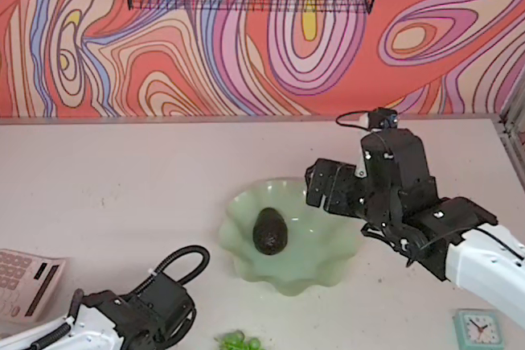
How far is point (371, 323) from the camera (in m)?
0.94
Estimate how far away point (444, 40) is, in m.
1.15
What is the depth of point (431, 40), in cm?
114.9
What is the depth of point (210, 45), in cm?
114.7
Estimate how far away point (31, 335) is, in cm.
53.8
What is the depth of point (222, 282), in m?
0.97
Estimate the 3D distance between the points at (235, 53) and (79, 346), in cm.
74.4
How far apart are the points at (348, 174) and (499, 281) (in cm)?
25.7
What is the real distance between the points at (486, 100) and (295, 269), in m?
0.62
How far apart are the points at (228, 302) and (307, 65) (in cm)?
51.1
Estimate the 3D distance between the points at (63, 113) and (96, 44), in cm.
19.3
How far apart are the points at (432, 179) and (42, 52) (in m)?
0.80
